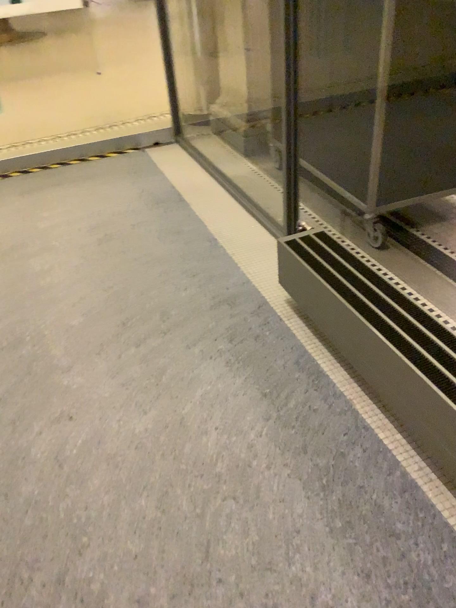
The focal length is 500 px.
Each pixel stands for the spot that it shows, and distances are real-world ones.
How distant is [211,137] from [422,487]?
3256mm

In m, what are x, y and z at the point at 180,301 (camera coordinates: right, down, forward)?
(-0.20, 0.02, 2.17)

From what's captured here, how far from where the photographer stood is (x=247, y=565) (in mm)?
1229

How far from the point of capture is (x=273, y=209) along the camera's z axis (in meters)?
2.78

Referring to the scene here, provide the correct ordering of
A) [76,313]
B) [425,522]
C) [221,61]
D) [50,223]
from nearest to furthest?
1. [425,522]
2. [76,313]
3. [50,223]
4. [221,61]

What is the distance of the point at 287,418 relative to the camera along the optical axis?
62.6 inches

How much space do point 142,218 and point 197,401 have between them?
1.48 meters

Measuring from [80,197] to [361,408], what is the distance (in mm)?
2350

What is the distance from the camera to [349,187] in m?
2.52

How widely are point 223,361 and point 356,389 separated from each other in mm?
481

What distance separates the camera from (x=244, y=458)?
1482 mm

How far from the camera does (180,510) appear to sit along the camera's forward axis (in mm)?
1364

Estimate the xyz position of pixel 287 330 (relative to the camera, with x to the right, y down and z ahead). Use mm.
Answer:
(234, 126, 1946)

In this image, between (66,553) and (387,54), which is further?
(387,54)

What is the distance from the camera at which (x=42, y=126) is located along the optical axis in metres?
4.70

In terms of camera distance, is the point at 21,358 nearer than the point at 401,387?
No

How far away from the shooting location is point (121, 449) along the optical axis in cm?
155

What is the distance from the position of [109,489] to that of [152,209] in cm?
187

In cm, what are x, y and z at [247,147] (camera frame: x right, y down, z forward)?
(14, -107, 360)

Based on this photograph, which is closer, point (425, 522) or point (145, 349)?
point (425, 522)

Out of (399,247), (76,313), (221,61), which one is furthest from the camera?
(221,61)

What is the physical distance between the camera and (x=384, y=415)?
1542mm

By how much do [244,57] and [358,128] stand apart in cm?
149
